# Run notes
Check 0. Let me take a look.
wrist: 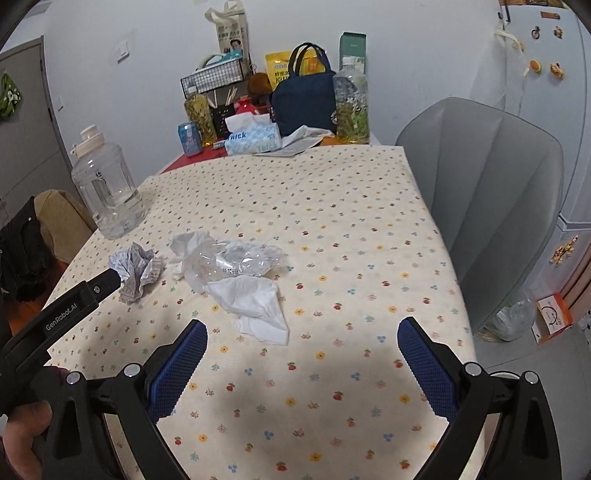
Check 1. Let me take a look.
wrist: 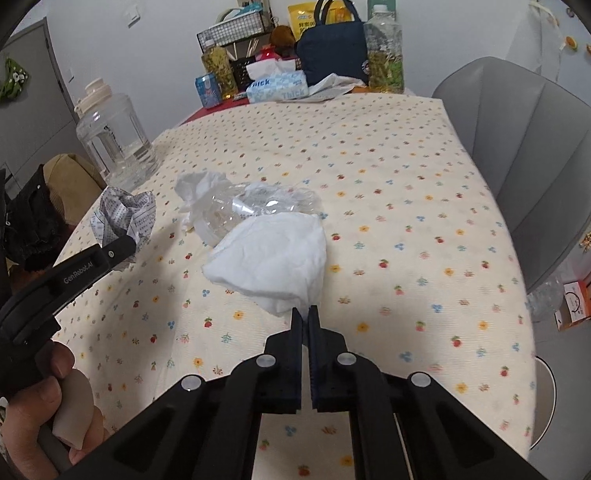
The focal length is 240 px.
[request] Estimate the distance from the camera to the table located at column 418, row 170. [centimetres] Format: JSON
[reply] {"answer_cm": 24.8}
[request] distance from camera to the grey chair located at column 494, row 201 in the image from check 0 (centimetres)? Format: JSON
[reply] {"answer_cm": 41.0}
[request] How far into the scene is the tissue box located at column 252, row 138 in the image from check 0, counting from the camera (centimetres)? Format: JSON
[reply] {"answer_cm": 56.6}
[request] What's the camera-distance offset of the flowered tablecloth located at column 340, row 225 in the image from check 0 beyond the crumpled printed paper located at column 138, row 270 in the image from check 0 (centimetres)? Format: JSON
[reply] {"answer_cm": 7.1}
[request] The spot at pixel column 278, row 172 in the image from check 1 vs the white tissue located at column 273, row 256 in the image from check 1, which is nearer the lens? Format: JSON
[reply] {"answer": "white tissue located at column 273, row 256 in the image from check 1"}
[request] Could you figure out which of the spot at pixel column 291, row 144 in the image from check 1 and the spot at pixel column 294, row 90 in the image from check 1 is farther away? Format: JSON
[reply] {"answer": "spot at pixel column 294, row 90 in the image from check 1"}
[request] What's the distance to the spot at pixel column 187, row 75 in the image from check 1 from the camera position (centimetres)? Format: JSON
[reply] {"answer_cm": 84.5}
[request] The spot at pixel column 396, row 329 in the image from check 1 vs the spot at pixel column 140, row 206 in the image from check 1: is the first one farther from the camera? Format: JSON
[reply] {"answer": false}
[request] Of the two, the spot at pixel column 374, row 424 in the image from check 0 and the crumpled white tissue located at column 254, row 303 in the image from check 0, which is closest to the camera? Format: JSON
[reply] {"answer": "spot at pixel column 374, row 424 in the image from check 0"}
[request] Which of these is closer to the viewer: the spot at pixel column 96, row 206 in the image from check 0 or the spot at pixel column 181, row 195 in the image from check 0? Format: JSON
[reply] {"answer": "spot at pixel column 96, row 206 in the image from check 0"}
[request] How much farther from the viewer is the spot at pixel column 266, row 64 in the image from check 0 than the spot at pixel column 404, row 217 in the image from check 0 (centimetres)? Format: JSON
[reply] {"answer_cm": 35.8}
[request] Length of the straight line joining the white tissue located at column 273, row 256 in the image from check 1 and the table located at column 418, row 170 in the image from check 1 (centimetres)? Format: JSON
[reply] {"answer_cm": 21.2}
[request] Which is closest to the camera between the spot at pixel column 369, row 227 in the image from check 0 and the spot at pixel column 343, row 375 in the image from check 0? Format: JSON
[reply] {"answer": "spot at pixel column 343, row 375 in the image from check 0"}
